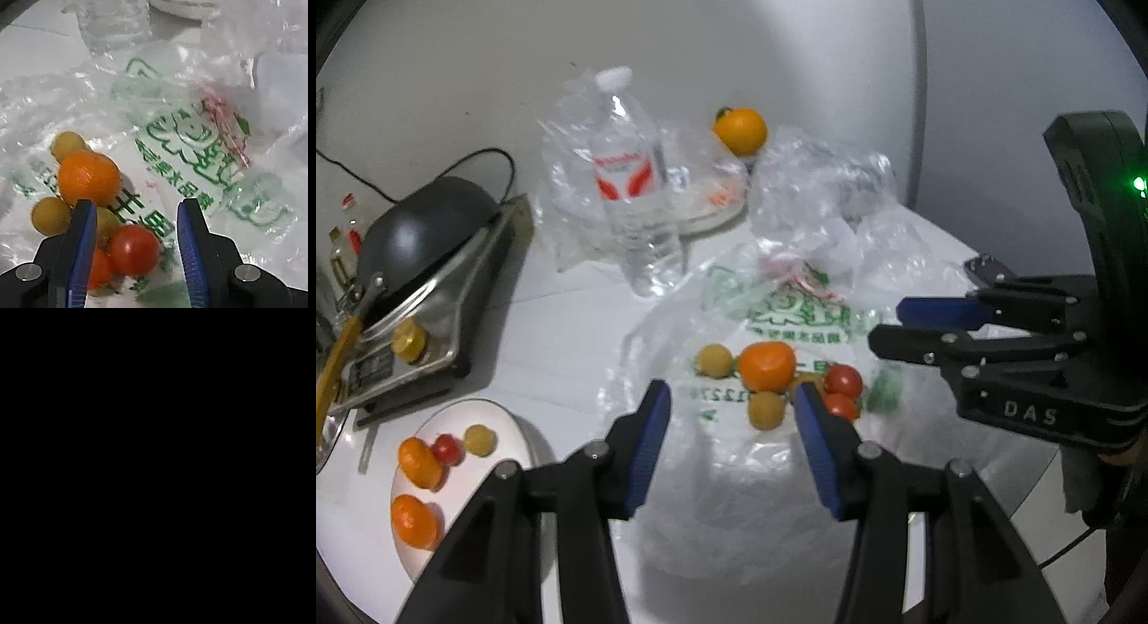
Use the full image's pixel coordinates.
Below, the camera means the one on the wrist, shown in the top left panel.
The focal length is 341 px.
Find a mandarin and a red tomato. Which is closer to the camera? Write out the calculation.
Mandarin: at (89, 178), depth ≈ 19.3 cm
Red tomato: at (134, 249), depth ≈ 16.6 cm
Compare the depths: 16.6 < 19.3
Closer to the camera: red tomato
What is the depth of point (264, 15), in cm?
20.5
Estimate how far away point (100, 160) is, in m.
0.20
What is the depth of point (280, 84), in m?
0.19
